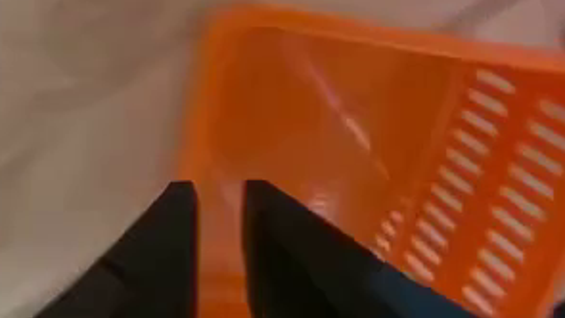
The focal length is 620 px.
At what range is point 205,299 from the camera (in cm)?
23.2

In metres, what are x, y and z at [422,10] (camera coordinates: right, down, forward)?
(0.043, -0.048, 0.206)

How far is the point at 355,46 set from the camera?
20.0 cm

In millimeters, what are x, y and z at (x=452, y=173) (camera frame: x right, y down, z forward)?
(54, 4, 219)

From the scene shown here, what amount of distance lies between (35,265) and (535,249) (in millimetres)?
155

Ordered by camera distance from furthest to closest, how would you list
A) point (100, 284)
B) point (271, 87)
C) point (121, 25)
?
point (271, 87), point (121, 25), point (100, 284)

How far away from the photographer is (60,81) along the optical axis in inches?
7.05

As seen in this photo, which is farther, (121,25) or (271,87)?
(271,87)

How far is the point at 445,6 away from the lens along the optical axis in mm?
208

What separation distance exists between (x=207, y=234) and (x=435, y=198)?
0.257 ft

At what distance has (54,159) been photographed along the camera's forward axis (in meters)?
0.191

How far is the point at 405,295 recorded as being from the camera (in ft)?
0.232

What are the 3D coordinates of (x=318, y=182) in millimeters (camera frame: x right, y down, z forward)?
(11, 8, 221)

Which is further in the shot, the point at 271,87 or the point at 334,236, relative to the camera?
the point at 271,87

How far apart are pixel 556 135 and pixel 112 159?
0.424 feet

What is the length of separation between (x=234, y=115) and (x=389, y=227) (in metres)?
0.075

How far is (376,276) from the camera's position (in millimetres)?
75

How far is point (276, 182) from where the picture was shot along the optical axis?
0.709 feet

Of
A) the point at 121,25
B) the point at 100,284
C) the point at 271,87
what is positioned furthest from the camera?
the point at 271,87

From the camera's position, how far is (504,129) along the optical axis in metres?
0.200

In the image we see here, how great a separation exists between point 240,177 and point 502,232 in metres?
0.080

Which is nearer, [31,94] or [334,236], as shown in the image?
[334,236]

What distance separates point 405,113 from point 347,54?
31 mm
